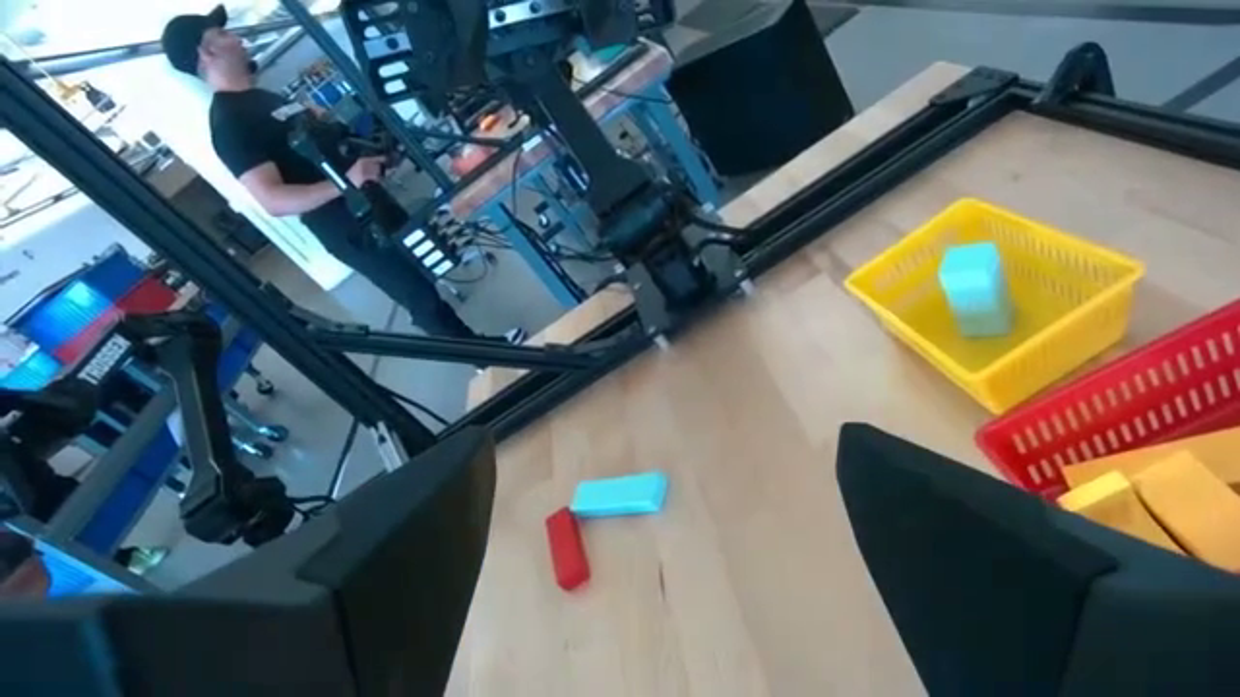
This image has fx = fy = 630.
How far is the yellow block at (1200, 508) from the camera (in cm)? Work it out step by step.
True span ≈ 3.4 cm
Edge pixels: (1174, 538), (1223, 483)
Apparent span = √((1223 − 1174)² + (538 − 483)²) = 74 px
Depth = focal length × true span ÷ apparent span = 630 × 3.4 ÷ 74 = 28.9 cm
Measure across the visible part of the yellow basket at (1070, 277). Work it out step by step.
True span ≈ 14.9 cm
Edge pixels: (924, 225), (1092, 357)
Apparent span = √((1092 − 924)² + (357 − 225)²) = 214 px
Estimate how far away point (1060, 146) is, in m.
0.531
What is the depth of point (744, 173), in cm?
274.3
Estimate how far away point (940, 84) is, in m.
0.708
